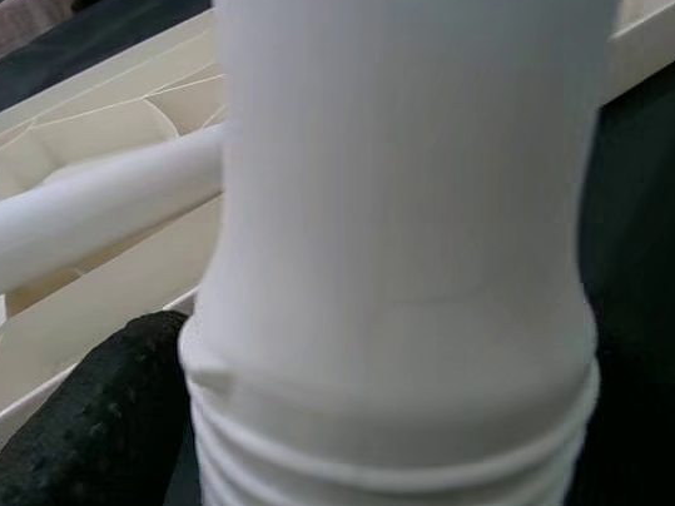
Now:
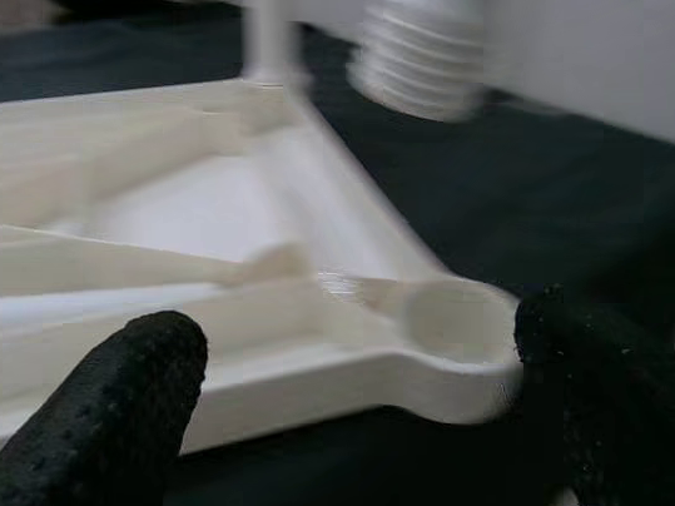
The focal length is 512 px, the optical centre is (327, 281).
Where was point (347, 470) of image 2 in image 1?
out of view
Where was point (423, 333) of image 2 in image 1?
out of view
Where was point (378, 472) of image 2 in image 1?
out of view
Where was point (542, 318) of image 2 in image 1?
on the gripper
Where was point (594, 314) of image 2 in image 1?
on the gripper
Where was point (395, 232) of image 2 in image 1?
out of view
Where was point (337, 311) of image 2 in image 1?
out of view
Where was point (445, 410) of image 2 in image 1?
out of view
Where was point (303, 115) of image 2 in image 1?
out of view
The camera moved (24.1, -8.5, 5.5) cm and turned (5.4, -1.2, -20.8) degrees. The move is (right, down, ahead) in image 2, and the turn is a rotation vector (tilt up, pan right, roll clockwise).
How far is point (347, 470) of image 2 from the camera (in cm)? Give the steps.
Match in image 1: out of view, so can't triangulate
Depth ≈ 19.9 cm
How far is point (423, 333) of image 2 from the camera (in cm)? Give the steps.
Match in image 1: out of view, so can't triangulate
Depth ≈ 20.9 cm
